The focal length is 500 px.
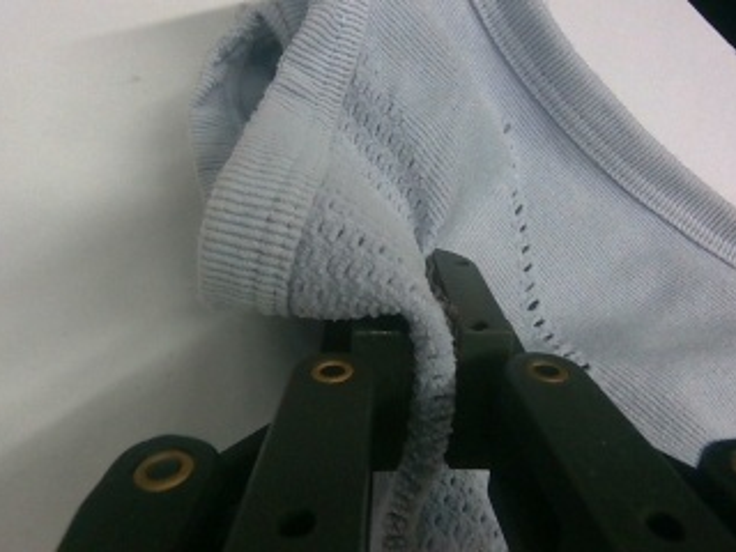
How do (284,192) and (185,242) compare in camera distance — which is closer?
(284,192)

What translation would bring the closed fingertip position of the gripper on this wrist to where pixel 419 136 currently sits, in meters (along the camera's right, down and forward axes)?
(0.005, -0.044, 0.015)

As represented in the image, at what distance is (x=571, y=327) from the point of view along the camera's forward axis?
0.561 ft

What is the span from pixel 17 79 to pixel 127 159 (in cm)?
3.2

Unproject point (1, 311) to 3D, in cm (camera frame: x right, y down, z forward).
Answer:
(-7.4, 0.7, 9.9)

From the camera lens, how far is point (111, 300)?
0.354ft

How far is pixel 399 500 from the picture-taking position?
0.285ft

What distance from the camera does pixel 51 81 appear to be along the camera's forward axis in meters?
0.123

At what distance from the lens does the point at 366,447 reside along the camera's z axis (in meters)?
0.059

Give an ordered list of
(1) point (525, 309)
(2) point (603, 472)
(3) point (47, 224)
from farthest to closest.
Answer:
(1) point (525, 309) → (3) point (47, 224) → (2) point (603, 472)

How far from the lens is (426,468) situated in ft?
0.281

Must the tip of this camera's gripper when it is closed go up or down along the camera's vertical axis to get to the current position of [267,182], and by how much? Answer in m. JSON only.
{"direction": "up", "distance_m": 0.023}

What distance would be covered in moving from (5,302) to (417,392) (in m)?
0.085

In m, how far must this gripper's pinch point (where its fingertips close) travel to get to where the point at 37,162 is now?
0.091

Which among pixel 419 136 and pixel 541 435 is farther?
pixel 419 136

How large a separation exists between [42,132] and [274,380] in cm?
8.1

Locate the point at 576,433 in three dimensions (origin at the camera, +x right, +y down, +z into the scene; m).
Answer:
(0.025, 0.019, 0.060)

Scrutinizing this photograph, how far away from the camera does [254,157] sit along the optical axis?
0.277 ft

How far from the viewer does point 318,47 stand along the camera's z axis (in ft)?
0.328

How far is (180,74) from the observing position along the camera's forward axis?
138 millimetres

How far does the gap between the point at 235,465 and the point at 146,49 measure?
121mm

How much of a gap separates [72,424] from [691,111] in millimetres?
273

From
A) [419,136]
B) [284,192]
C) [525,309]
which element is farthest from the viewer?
[525,309]

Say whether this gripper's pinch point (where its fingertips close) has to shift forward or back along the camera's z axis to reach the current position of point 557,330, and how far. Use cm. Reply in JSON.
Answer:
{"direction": "forward", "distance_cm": 5.5}

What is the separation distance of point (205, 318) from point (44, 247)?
0.123 feet

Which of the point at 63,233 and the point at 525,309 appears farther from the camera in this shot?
the point at 525,309

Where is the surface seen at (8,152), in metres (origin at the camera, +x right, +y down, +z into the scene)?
(-0.082, -0.028, 0.112)
